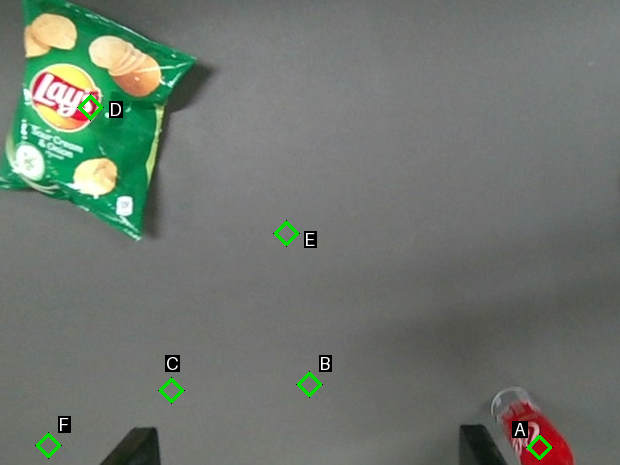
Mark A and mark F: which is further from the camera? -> Mark F.
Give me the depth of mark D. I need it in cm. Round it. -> About 51 cm.
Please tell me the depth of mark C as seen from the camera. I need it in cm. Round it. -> About 63 cm.
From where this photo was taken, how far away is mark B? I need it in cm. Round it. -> About 62 cm.
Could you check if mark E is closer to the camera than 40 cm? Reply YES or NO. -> NO.
